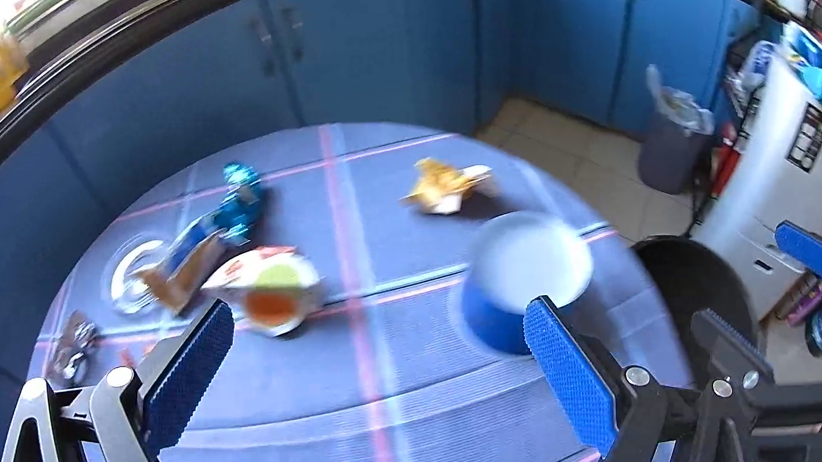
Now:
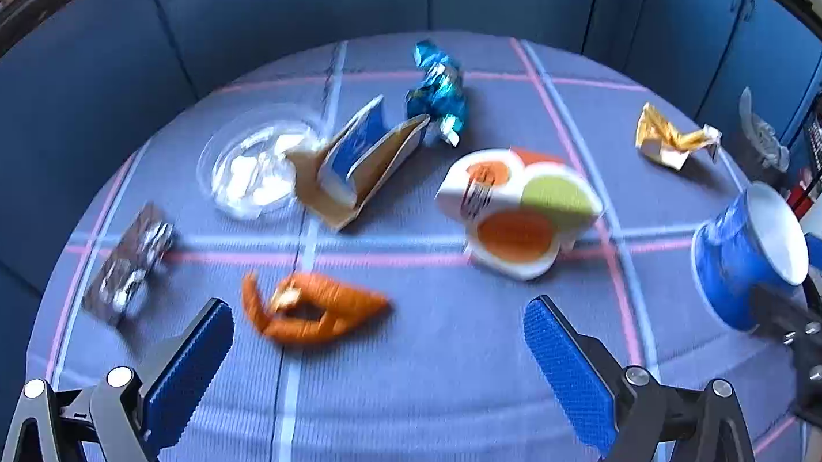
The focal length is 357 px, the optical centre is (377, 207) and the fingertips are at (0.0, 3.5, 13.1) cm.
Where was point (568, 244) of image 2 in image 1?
[312, 306]
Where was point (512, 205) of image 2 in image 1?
[252, 289]
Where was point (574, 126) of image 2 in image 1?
[353, 199]
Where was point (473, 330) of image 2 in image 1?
[242, 374]
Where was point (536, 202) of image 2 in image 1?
[264, 284]
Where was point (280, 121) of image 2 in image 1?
[151, 241]
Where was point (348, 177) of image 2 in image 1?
[174, 281]
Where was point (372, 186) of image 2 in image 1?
[192, 284]
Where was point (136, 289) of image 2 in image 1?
[79, 364]
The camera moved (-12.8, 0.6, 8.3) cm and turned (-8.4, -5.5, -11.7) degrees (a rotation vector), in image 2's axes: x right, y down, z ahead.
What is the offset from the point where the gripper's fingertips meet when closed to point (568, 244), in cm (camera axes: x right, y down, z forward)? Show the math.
Match in image 1: (312, 306)
Lens distortion: too large to triangulate
Depth by eye ≈ 16.2 cm
Right of the camera ≈ 9.7 cm
Down from the camera ≈ 1.9 cm
Offset = (right, down, depth) − fingertips = (9.7, 1.9, 16.2) − (0.0, 3.5, 13.1) = (9.7, -1.6, 3.1) cm
Is that point where the fingertips would close? no
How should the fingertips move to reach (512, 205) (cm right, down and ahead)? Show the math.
Match in image 1: (252, 289)
Lens distortion: too large to triangulate
Depth by eye ≈ 15.0 cm
Right of the camera ≈ 6.0 cm
Down from the camera ≈ -0.1 cm
Offset = (right, down, depth) − fingertips = (6.0, -0.1, 15.0) − (0.0, 3.5, 13.1) = (6.0, -3.6, 1.9) cm
Is that point where the fingertips would close? no
